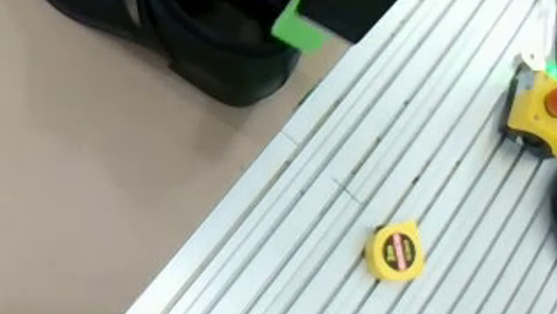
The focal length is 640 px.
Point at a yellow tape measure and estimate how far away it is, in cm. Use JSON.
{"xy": [395, 253], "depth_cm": 63.8}
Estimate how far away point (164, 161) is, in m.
0.465
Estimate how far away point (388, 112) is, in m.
0.677
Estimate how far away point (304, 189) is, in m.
0.642
